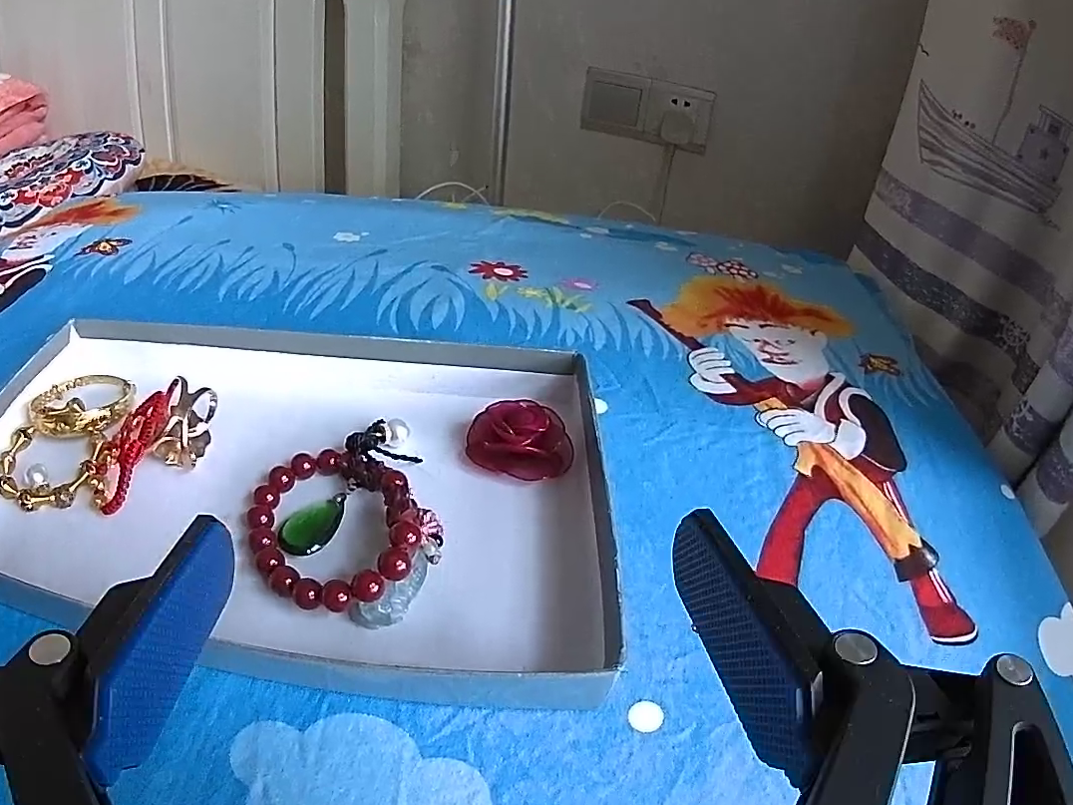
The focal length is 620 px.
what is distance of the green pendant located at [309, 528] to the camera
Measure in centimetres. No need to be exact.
About 24 cm.

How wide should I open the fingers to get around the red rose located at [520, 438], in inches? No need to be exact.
About 2 in.

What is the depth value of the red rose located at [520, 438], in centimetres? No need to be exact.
About 26 cm.

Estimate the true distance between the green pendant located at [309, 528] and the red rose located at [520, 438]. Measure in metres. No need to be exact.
About 0.10 m.

